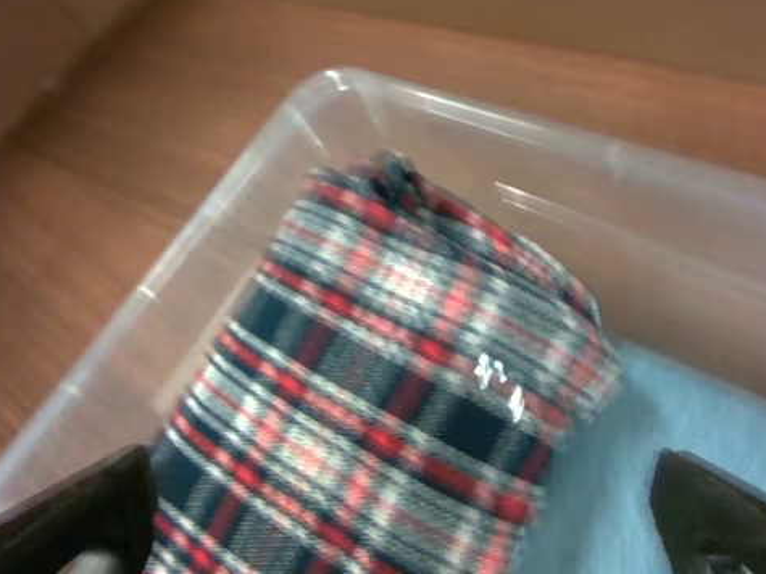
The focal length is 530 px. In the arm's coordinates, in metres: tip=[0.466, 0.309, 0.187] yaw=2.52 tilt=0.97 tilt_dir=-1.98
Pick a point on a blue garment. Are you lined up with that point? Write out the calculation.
Blue garment: at (684, 407)
Spot straight below the gripper: (499, 520)
Error right in the picture ≈ 0.074 m
Error up in the picture ≈ 0.047 m
Picture right, in the arm's axes = (cos(yaw), sin(yaw)) = (cos(2.52), sin(2.52)) = (-0.813, 0.582)
Picture up, in the arm's axes = (-sin(yaw), cos(yaw)) = (-0.582, -0.813)
Move = error right × picture right + error up × picture up = 0.074 × (-0.813, 0.582) + 0.047 × (-0.582, -0.813) = (-0.088, 0.005) m
Goal = tip + move = (0.466, 0.309) + (-0.088, 0.005) = (0.378, 0.314) m
Length of the move = √((-0.088)² + 0.005²) = 0.088 m
Lined up (within 0.02 m)? 0.088 ≥ 0.02, so no
